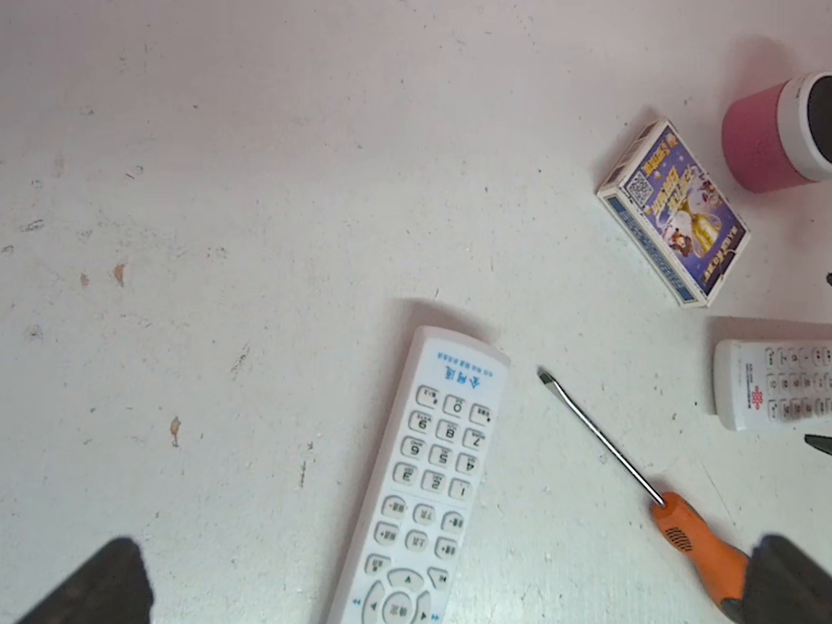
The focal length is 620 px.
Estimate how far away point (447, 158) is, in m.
0.32
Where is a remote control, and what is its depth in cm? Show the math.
Position in the image: (387, 608)
Endpoints: (347, 552), (449, 584)
Apparent size = √((449 − 347)² + (584 − 552)²) = 107 px
Actual size ≈ 4.8 cm
Depth = focal length × actual size ÷ apparent size = 620 × 4.8 ÷ 107 = 27.8 cm
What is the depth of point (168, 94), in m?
0.27
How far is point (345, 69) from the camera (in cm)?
30.2
